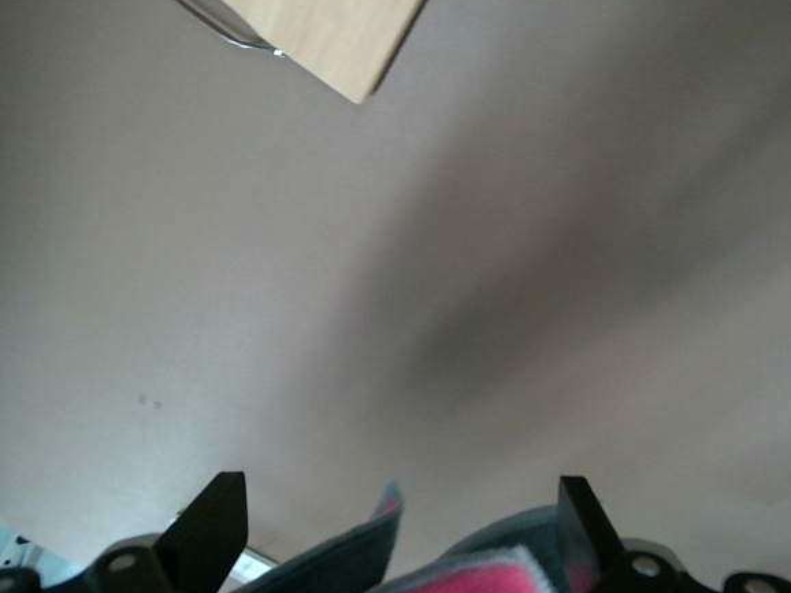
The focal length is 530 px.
Operator: how far do my fingers have to go to hit the cloth seen at (478, 584), each way
Robot: 22 mm to the right, 31 mm down, 4 mm back.
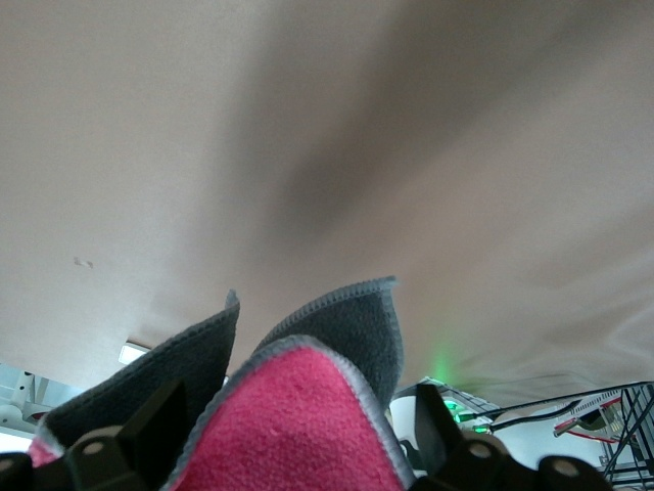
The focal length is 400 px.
Operator: how far do my fingers have to go to hit the cloth seen at (296, 430), each way
Robot: 2 mm to the left, 8 mm down, 15 mm back.
